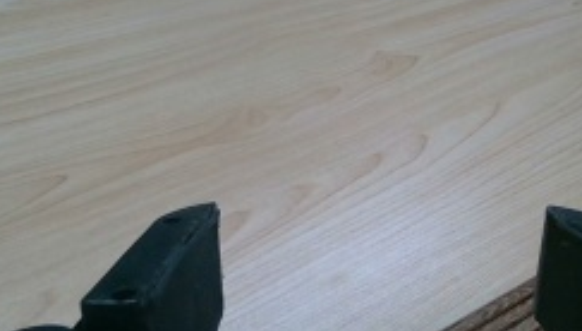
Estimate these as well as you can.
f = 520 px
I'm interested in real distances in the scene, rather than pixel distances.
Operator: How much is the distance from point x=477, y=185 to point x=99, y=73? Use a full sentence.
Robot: The distance of point x=477, y=185 from point x=99, y=73 is about 0.228m.
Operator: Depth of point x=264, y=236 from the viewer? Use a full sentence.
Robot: Point x=264, y=236 sits 0.249m from the camera.
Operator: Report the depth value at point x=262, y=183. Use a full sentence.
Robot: Point x=262, y=183 sits 0.271m from the camera.
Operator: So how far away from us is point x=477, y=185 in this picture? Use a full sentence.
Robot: The z-distance from the camera to point x=477, y=185 is 0.280m.
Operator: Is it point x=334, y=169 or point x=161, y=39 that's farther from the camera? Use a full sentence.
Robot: As for point x=334, y=169 and point x=161, y=39, the farther away is point x=161, y=39.
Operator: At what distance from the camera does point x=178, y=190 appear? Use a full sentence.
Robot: In camera coordinates, point x=178, y=190 has a depth of 0.264m.
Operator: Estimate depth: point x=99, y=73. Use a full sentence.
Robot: Measured from the camera, point x=99, y=73 is 0.320m away.
